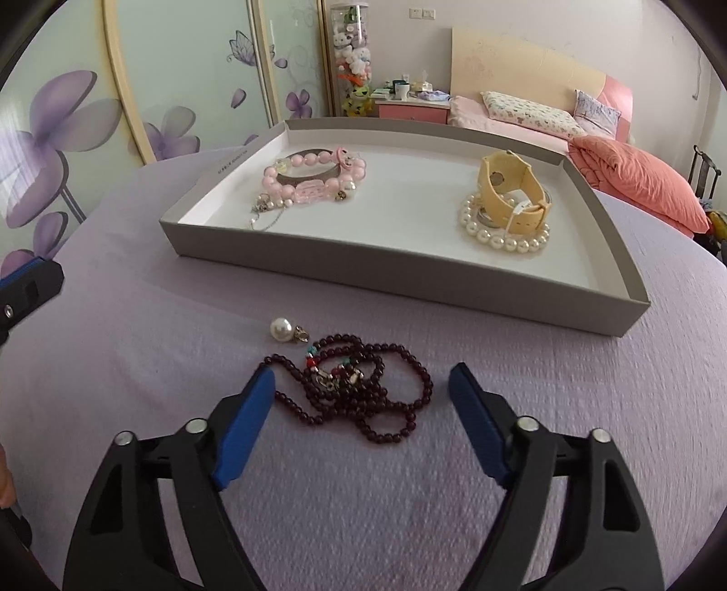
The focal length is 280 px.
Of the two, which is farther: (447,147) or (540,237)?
(447,147)

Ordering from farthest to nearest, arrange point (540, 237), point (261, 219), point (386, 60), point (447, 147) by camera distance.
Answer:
point (386, 60), point (447, 147), point (261, 219), point (540, 237)

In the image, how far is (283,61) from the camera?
107.0cm

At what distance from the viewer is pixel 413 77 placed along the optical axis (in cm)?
151.1

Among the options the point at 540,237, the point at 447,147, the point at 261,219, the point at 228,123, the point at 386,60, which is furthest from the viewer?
the point at 386,60

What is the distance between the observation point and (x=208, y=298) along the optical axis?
158 millimetres

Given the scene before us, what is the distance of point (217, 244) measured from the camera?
0.16 m

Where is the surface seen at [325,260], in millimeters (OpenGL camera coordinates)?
(-19, 18, -143)

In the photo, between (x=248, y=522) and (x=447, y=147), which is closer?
(x=248, y=522)

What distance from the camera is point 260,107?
1.07 meters

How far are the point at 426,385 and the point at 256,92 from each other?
4.702 ft

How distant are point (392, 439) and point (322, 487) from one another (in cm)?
3.6

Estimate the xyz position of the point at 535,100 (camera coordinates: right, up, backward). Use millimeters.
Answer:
(1197, 1348, -1314)

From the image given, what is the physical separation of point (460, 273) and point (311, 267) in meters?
0.08

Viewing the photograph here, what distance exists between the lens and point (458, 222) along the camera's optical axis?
0.615 ft

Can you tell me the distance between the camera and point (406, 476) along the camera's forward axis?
0.10 metres

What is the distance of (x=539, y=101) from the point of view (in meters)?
1.30

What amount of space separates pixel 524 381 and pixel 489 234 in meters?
0.10

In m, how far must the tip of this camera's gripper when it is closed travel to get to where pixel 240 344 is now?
0.07

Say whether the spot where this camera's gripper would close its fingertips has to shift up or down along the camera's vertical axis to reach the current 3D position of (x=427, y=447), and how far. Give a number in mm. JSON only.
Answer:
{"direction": "down", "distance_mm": 27}

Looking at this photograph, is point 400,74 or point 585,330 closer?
point 585,330

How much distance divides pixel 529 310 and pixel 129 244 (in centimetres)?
34.0

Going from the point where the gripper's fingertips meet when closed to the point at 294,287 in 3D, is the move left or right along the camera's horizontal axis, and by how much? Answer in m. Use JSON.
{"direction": "left", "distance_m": 0.041}

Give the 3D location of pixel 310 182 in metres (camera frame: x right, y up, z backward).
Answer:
(-0.043, 0.092, -0.215)

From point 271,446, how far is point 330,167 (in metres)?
0.22

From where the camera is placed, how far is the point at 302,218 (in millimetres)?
199

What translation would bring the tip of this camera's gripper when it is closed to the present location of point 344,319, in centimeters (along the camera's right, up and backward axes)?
(-1.0, 2.4, -1.5)
